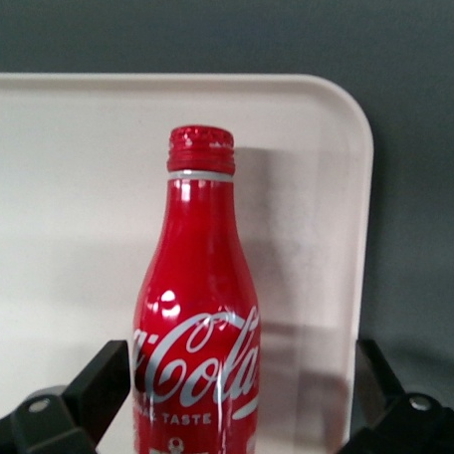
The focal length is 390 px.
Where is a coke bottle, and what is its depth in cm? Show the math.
Pixel: (196, 305)
Edge pixels: (141, 289), (254, 289)
Apparent span = 254 − 141 = 113 px
True span ≈ 4.2 cm
Depth = focal length × true span ÷ apparent span = 390 × 4.2 ÷ 113 = 14.5 cm
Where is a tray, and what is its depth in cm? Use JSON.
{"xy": [40, 175], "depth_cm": 21.2}
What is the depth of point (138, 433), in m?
0.139
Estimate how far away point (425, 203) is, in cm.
17.6
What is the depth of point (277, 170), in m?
0.187
